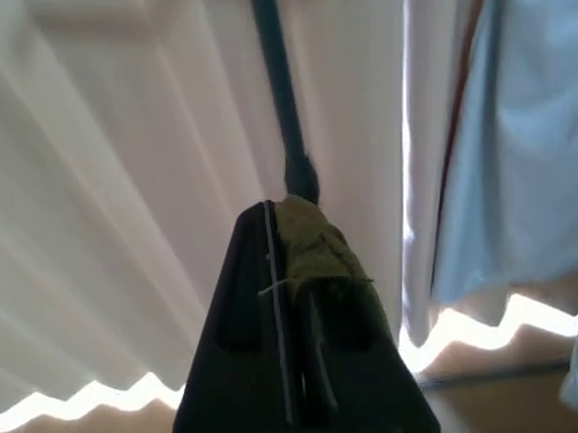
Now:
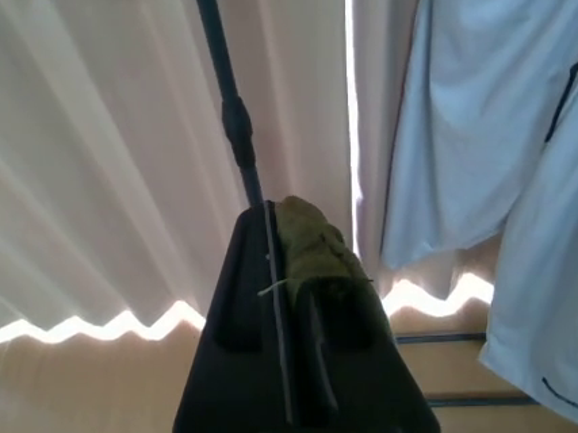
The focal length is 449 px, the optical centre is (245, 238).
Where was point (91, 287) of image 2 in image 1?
[112, 358]
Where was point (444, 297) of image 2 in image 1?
[496, 323]
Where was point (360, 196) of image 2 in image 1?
[411, 236]
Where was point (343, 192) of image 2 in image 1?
[392, 233]
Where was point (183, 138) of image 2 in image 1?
[211, 193]
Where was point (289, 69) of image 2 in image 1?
[329, 107]
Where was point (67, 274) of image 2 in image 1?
[85, 348]
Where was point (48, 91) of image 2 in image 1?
[58, 159]
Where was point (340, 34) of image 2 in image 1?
[392, 64]
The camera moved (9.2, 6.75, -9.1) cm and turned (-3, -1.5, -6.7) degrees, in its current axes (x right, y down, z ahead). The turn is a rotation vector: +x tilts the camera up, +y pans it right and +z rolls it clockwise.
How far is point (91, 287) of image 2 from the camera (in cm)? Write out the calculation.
Same point in image 1: (112, 358)
Lens distortion: small
With the camera's turn undone = (112, 358) rotated by (3, 1.5, 6.7) degrees = (115, 317)
Disparity in y = 317 - 287 = 30 px
Pixels from centre = 317 - 238 = 79 px
Depth = (focal length · move down - pixels from centre · move ahead) / disparity = (449 · 6.75 - 79 · (-9.1)) / 30 = (3030.75 - (-718.9)) / 30 = 3749.65 / 30 = 125.0 cm
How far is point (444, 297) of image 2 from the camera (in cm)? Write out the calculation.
Same point in image 1: (496, 323)
Lens distortion: small
With the camera's turn undone = (496, 323) rotated by (3, 1.5, 6.7) degrees = (499, 329)
Disparity in x = 499 - 444 = 55 px
Pixels from centre = 499 - 245 = 254 px
Depth = (focal length · move right - pixels from centre · move ahead) / disparity = (449 · 9.2 - 254 · (-9.1)) / 55 = (4130.8 - (-2311.4)) / 55 = 6442.2 / 55 = 117.1 cm
